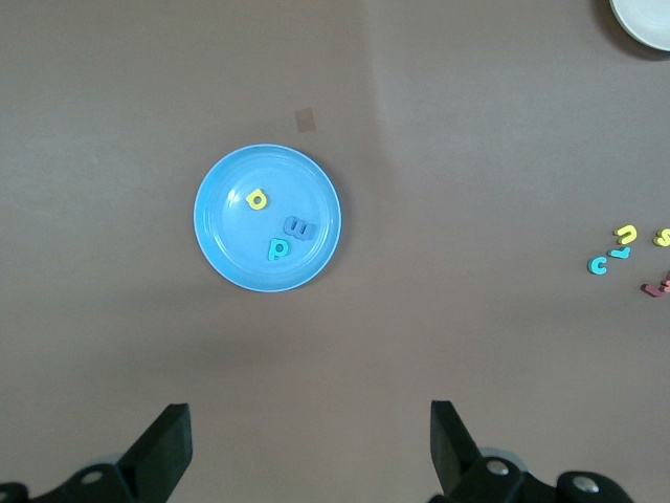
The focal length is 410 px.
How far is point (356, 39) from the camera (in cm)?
53.3
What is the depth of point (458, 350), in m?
0.593
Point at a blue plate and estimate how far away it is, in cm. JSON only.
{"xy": [266, 214], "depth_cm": 56.2}
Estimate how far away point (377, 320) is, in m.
0.587
